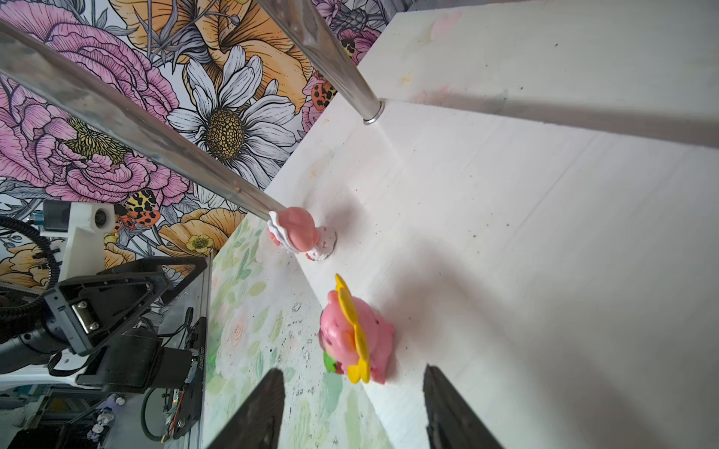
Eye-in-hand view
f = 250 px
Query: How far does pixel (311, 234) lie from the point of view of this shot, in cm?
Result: 22.5 cm
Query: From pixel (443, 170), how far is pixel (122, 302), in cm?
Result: 32.2 cm
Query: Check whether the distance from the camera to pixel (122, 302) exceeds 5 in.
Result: yes
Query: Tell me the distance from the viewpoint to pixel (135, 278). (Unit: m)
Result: 0.248 m
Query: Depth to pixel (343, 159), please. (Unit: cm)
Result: 30.4 cm
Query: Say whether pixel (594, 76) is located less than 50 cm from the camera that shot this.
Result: yes
